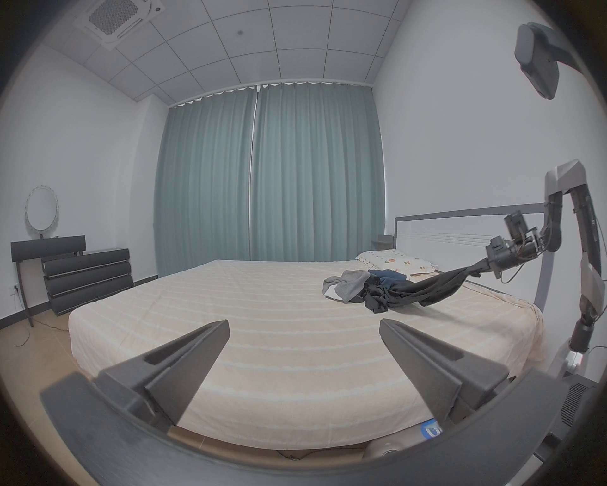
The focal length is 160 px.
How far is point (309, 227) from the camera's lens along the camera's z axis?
76.60 inches

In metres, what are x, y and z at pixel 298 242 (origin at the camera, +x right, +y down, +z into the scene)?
(-0.058, -0.010, 1.960)

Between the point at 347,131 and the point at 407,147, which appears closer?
the point at 407,147

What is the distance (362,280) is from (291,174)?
1591mm

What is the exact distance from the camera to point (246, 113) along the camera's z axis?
1.83 metres

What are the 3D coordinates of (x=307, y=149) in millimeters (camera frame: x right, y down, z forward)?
(58, -1154, 1867)

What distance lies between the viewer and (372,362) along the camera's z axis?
33.2 centimetres

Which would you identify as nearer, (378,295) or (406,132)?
(378,295)

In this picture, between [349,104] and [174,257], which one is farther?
[174,257]

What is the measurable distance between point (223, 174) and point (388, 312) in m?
2.22

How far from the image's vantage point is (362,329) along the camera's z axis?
479 mm

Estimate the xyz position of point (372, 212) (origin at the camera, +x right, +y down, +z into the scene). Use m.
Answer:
(0.866, -0.387, 1.946)

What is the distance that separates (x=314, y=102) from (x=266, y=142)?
2.889 ft

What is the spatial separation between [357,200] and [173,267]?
2.73 m

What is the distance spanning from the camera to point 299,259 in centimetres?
197.2

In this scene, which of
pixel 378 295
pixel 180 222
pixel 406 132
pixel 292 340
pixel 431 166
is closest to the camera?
pixel 292 340

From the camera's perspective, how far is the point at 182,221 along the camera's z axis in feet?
6.43

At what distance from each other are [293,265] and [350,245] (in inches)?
33.34

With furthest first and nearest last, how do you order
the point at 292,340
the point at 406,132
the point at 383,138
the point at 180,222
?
the point at 180,222, the point at 383,138, the point at 406,132, the point at 292,340

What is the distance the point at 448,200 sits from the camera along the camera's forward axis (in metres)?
0.89

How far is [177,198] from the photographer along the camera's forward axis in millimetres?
1936

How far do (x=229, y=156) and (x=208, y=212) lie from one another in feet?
2.56

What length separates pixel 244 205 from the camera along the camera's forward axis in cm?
192.9
